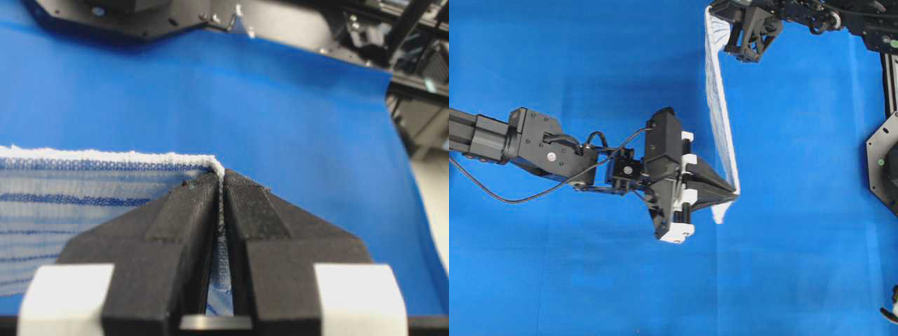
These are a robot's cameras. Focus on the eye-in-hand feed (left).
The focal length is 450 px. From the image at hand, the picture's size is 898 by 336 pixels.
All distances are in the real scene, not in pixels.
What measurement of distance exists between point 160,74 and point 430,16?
0.502m

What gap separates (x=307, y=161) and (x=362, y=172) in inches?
2.24

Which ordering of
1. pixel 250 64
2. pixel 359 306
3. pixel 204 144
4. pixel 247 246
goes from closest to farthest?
pixel 359 306 < pixel 247 246 < pixel 204 144 < pixel 250 64

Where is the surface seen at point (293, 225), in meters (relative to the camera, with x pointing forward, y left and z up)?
(0.102, -0.017, -0.014)

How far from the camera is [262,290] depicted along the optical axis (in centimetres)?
7.8

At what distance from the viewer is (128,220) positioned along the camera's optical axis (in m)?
0.103

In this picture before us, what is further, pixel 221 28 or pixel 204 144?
pixel 221 28

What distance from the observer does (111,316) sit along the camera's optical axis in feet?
0.232

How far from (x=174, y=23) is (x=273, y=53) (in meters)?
0.111

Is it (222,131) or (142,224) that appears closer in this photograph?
(142,224)

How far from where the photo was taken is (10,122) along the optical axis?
0.334 m

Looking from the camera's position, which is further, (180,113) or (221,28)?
(221,28)

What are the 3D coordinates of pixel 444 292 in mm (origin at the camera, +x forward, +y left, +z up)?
(349, -180, -100)

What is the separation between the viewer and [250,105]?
0.432 meters

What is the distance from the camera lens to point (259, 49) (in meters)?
0.482

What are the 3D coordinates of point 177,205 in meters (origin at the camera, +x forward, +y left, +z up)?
(0.115, 0.010, -0.011)

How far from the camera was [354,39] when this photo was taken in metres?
0.584

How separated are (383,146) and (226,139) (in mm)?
171

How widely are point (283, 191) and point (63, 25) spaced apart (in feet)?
0.831

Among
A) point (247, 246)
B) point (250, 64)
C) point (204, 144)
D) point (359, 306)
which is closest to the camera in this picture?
point (359, 306)

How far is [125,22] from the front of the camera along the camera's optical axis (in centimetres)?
42.9

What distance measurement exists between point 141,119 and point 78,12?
0.129 metres

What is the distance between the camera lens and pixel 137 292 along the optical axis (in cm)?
7.5
